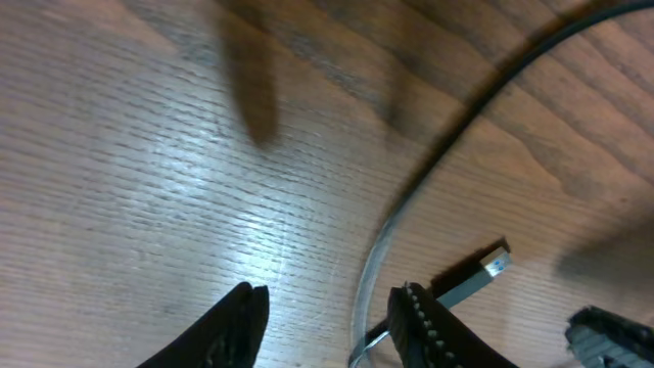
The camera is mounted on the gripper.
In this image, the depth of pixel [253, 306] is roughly 95 mm.
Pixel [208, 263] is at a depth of 140 mm.
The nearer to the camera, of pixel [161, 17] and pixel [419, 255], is pixel [161, 17].
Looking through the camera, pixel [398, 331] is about 98 mm away.
